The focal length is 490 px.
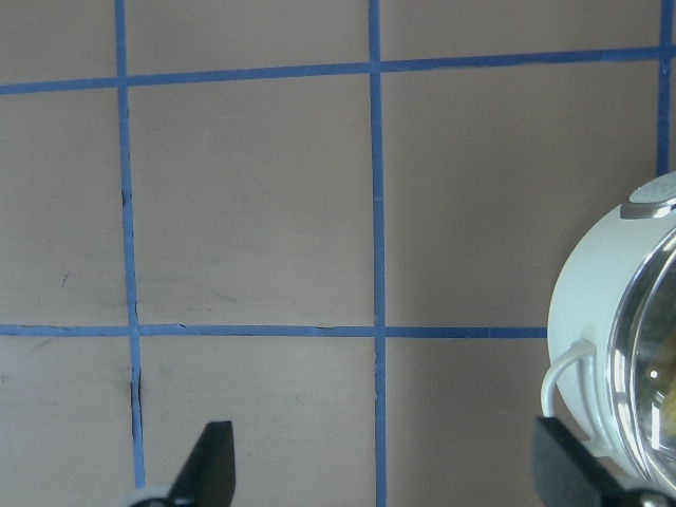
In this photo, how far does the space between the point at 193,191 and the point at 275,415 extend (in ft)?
0.747

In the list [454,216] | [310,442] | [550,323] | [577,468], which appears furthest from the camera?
[310,442]

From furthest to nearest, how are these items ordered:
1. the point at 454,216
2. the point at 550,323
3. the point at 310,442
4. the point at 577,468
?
the point at 310,442 > the point at 454,216 > the point at 550,323 > the point at 577,468

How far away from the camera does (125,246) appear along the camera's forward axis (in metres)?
0.475

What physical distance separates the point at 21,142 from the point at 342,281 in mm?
346

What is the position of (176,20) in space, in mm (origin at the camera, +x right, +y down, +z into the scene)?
(-154, -216, 454)

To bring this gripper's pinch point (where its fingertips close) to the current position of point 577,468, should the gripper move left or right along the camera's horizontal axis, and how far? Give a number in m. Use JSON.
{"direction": "right", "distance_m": 0.044}

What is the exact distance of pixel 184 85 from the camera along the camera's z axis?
457 millimetres

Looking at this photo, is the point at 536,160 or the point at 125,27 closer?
the point at 536,160

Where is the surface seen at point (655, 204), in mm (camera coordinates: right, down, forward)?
(203, -31, 316)

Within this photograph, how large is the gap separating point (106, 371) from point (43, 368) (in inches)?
2.67

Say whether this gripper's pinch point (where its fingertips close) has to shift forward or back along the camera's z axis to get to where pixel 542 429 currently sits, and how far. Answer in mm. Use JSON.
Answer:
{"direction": "back", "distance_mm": 23}

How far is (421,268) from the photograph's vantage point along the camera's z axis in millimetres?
444

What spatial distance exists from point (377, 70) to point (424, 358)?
0.264 metres

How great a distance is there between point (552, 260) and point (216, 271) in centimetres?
30.8

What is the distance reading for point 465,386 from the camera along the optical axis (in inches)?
17.56

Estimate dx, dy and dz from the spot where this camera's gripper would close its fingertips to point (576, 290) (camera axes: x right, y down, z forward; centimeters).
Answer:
(16.2, -3.0, 20.4)

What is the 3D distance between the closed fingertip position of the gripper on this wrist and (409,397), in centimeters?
30.6

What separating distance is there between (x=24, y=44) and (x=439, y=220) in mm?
434

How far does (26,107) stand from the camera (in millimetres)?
477

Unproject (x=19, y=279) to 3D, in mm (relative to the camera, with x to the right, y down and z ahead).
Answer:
(-325, 27, 490)

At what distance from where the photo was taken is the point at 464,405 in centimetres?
44.7

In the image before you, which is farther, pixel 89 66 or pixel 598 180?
pixel 89 66

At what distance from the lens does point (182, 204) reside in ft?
1.527

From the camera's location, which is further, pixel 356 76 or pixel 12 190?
pixel 12 190

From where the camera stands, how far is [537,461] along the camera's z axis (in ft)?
0.468

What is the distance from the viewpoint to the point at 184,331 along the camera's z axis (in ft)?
1.553
